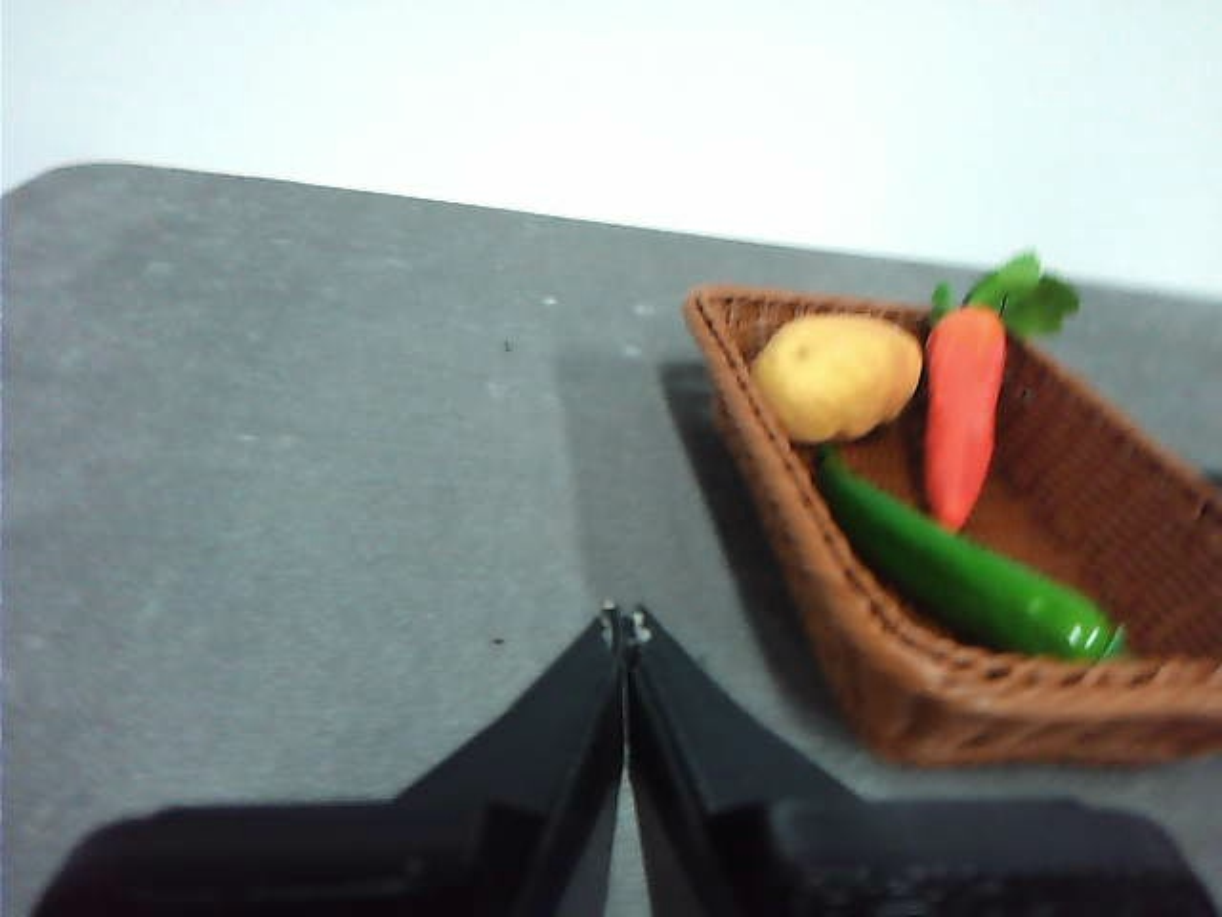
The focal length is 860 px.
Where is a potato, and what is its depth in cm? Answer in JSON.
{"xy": [835, 375], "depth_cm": 40.8}
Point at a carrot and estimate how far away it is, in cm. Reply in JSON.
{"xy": [961, 409], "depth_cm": 40.9}
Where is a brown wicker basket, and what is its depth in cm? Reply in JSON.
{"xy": [865, 629], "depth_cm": 24.8}
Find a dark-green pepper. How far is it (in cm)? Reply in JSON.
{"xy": [965, 572], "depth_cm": 31.9}
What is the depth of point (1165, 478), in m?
0.363
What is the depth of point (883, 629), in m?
0.247
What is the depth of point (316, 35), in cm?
64.3
